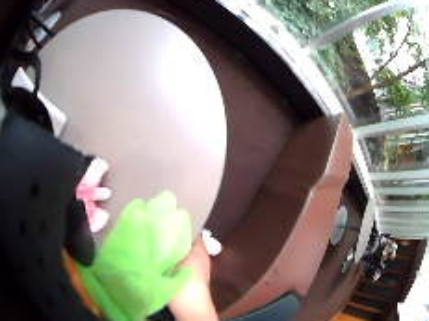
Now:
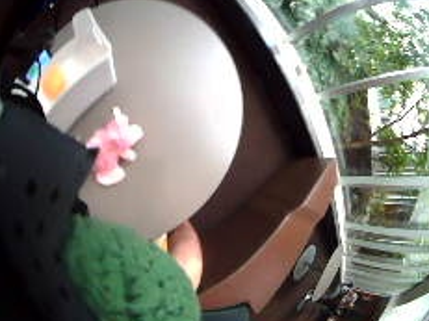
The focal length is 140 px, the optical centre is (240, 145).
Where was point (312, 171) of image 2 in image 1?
[324, 134]
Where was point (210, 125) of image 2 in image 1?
[184, 122]
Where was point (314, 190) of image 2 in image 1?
[332, 154]
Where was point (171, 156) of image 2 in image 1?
[150, 176]
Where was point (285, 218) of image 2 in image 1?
[309, 193]
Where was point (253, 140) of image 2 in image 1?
[250, 118]
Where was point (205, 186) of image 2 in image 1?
[202, 196]
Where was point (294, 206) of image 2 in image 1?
[315, 179]
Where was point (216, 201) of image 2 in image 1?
[230, 195]
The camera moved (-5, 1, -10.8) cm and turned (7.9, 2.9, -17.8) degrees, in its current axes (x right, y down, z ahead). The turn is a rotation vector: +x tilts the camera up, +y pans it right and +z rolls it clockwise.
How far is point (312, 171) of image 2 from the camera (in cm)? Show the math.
In image 1: (324, 134)
Lens distortion: too large to triangulate
Depth ~ 99.6 cm
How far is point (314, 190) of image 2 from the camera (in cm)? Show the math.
In image 1: (332, 154)
Lens distortion: too large to triangulate
Depth ~ 81.9 cm
